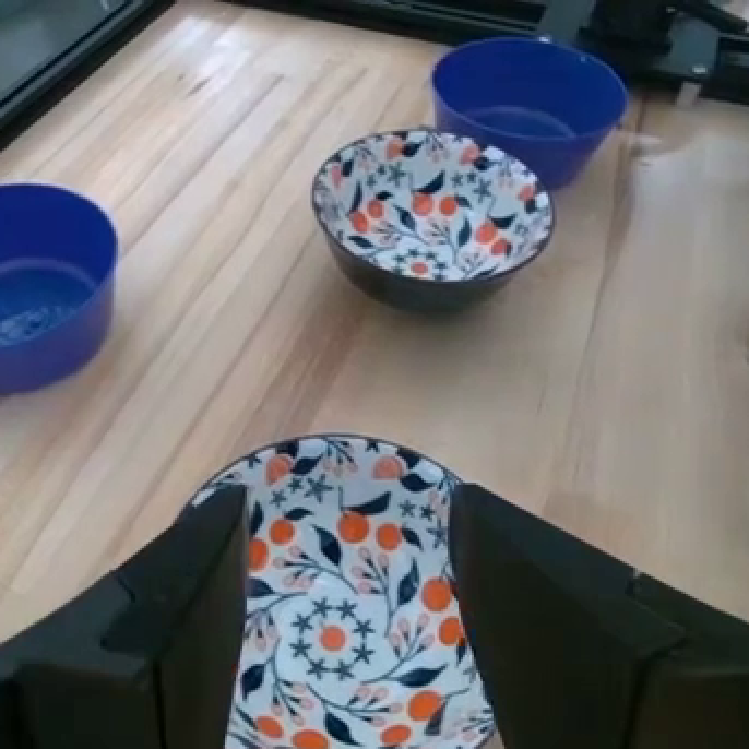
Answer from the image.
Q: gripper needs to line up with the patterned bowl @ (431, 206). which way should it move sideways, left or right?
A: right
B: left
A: A
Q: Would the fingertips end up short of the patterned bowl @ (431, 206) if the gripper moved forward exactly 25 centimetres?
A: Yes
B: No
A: A
